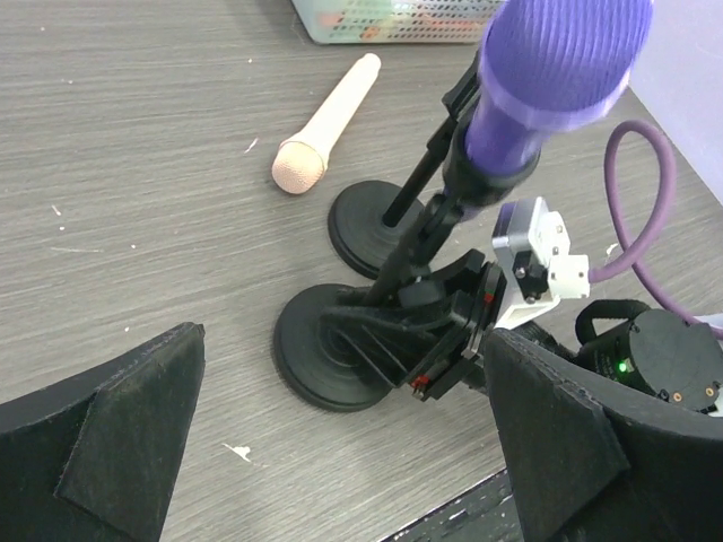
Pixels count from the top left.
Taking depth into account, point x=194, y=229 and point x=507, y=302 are 275mm apart.
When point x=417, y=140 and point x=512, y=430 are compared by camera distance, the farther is point x=417, y=140.
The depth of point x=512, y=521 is 401mm.
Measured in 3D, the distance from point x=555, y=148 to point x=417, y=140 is 216mm.
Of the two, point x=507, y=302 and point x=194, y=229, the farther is point x=194, y=229.
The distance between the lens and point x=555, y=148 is 665mm.
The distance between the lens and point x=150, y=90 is 478mm.
